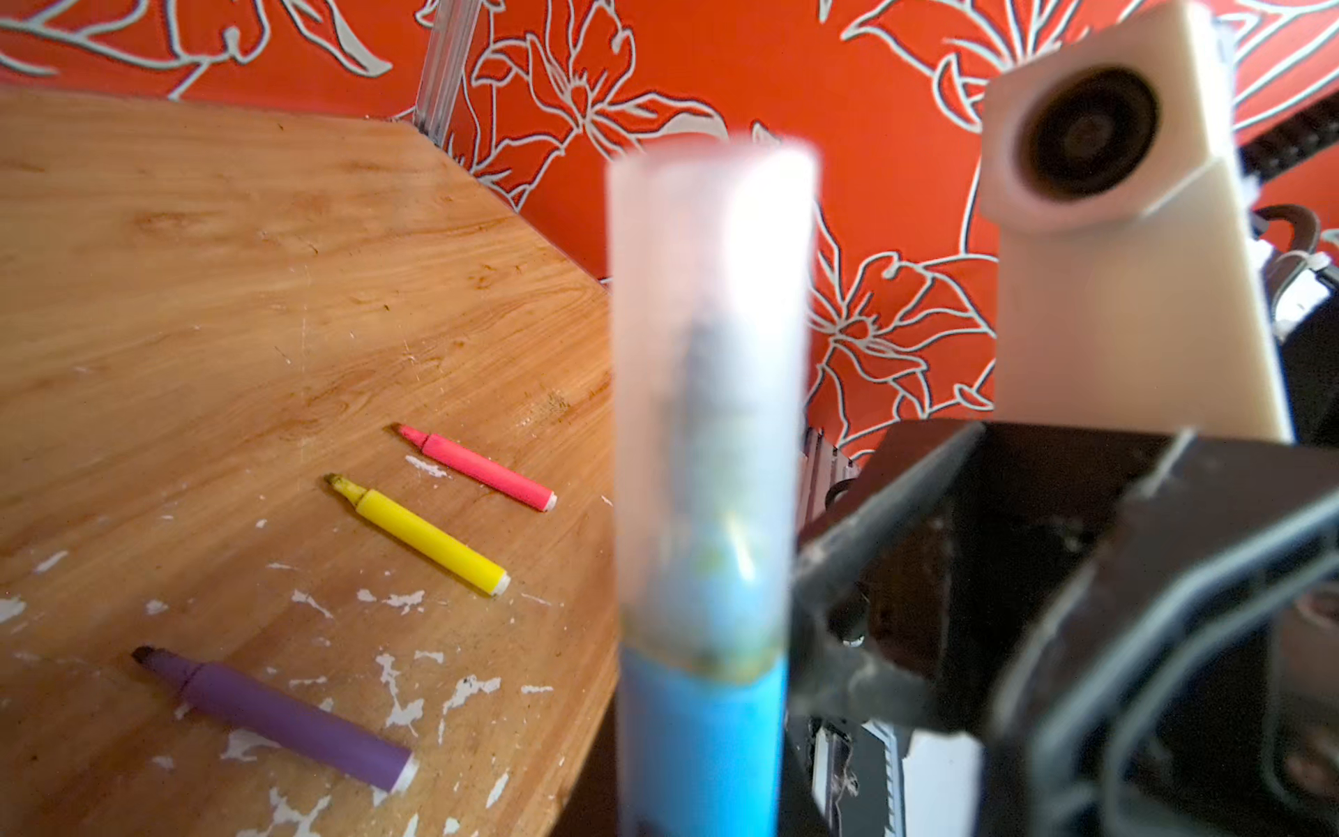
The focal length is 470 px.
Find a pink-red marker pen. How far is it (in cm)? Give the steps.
Location: (439, 448)
Edges: (397, 428), (555, 504)
Size in the image = √((555 - 397)² + (504 - 428)²) = 175 px
Real size ≈ 12.0 cm
Depth = focal length × real size / size in the image = 470 × 12.0 / 175 = 32.2 cm
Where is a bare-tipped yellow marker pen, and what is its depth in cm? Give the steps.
Location: (369, 501)
Edges: (327, 477), (506, 587)
Size in the image = √((506 - 327)² + (587 - 477)²) = 210 px
Real size ≈ 12.2 cm
Depth = focal length × real size / size in the image = 470 × 12.2 / 210 = 27.3 cm
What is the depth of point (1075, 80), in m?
0.094
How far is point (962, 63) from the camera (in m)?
0.504
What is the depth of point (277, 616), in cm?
23.2
